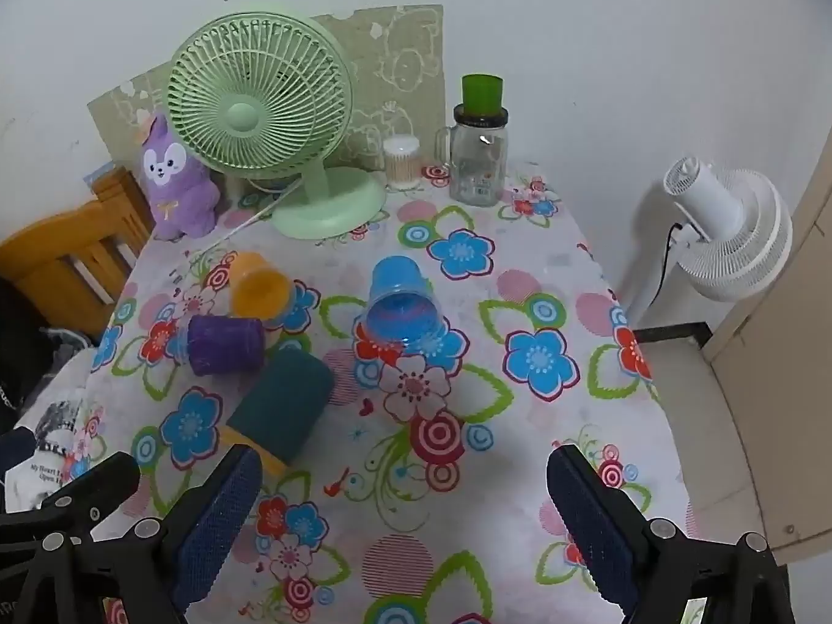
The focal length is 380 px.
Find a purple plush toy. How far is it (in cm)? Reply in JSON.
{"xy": [184, 198], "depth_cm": 48.6}
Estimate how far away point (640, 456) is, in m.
0.300
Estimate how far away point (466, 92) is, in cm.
39.3
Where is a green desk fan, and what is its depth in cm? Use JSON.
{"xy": [258, 94], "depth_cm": 28.7}
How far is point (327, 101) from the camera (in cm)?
31.7
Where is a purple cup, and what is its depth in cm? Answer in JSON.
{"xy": [221, 345], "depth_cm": 34.6}
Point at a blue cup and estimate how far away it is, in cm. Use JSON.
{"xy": [401, 309], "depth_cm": 40.8}
